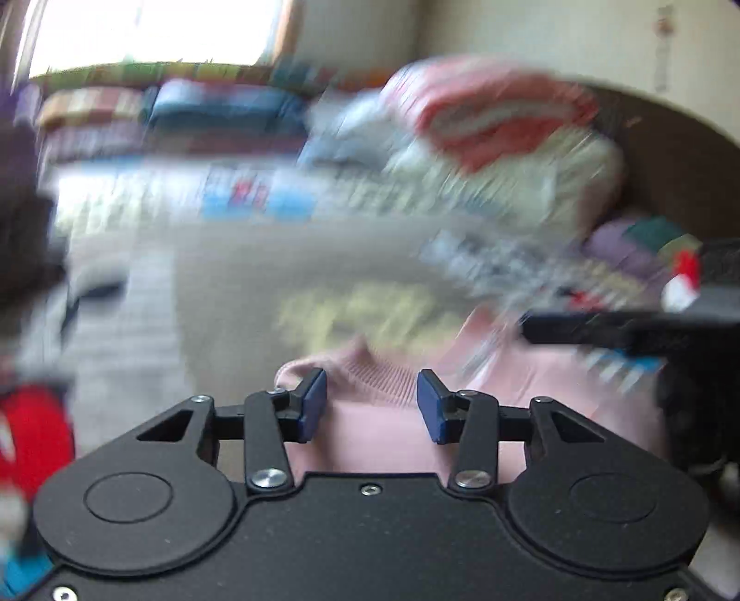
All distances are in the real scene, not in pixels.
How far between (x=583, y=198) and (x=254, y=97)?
1.113m

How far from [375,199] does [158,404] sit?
0.613 meters

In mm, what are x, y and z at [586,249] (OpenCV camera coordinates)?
(504, -112, 693)

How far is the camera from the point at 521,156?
2.617ft

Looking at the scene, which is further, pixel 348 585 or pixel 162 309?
pixel 162 309

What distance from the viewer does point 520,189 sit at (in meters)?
0.755

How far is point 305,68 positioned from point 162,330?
63.68 inches

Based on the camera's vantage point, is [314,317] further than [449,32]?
No

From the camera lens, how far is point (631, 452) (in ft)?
0.184

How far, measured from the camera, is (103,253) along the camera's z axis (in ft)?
0.985

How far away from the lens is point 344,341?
0.260 m

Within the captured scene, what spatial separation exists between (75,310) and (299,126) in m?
1.085

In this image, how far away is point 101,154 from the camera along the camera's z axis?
0.716 m

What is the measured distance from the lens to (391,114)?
1.110 metres

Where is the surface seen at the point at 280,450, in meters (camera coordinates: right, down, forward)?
(-0.020, 0.034, 0.069)

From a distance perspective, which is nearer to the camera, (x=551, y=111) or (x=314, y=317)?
(x=314, y=317)

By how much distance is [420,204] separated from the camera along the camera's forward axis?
0.742 meters

